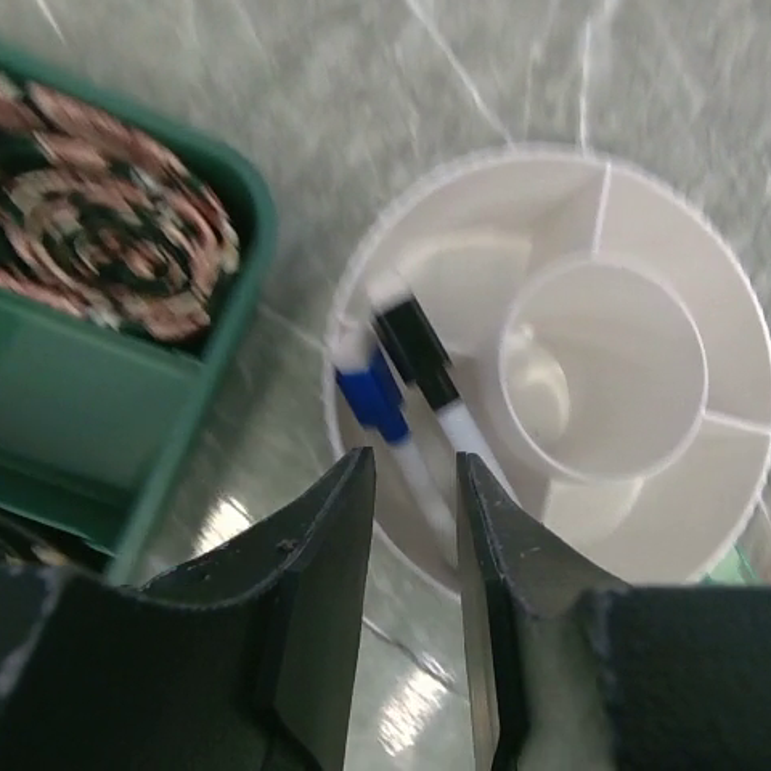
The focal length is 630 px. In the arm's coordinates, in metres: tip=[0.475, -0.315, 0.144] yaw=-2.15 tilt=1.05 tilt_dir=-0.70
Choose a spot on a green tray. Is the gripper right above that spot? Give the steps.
Green tray: at (65, 421)
Going straight down, the gripper lands at: (390, 468)
Error right in the picture ≈ -0.120 m
Error up in the picture ≈ 0.017 m
Picture right, in the arm's axes = (cos(yaw), sin(yaw)) = (cos(-2.15), sin(-2.15)) = (-0.547, -0.837)
Picture up, in the arm's axes = (-sin(yaw), cos(yaw)) = (0.837, -0.547)
Move = error right * picture right + error up * picture up = -0.120 * (-0.547, -0.837) + 0.017 * (0.837, -0.547) = (0.080, 0.091) m
Target = tip + move = (0.475, -0.315) + (0.080, 0.091) = (0.555, -0.224) m
Distance to move = sqrt(0.080^2 + 0.091^2) = 0.121 m
Lined up (within 0.02 m)? 0.121 >= 0.02, so no
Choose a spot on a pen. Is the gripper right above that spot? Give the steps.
Pen: at (368, 386)
Going straight down, the gripper lands at: (390, 468)
Error right in the picture ≈ -0.008 m
Error up in the picture ≈ 0.023 m
Picture right, in the arm's axes = (cos(yaw), sin(yaw)) = (cos(-2.15), sin(-2.15)) = (-0.547, -0.837)
Picture up, in the arm's axes = (-sin(yaw), cos(yaw)) = (0.837, -0.547)
Move = error right * picture right + error up * picture up = -0.008 * (-0.547, -0.837) + 0.023 * (0.837, -0.547) = (0.024, -0.006) m
Target = tip + move = (0.475, -0.315) + (0.024, -0.006) = (0.499, -0.321) m
Distance to move = sqrt(0.024^2 + (-0.006)^2) = 0.025 m
Lined up (within 0.02 m)? 0.025 >= 0.02, so no
